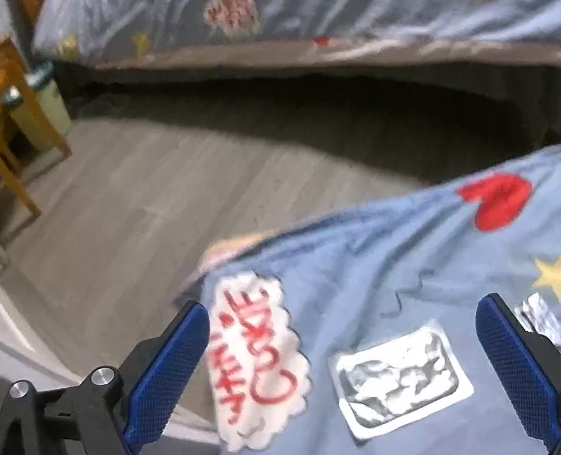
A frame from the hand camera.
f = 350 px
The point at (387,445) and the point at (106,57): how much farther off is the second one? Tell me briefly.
Something like 0.769 m.

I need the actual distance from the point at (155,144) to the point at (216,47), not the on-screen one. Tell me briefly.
~0.334 m

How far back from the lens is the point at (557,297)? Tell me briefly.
It's roughly 0.230 m from the lens.

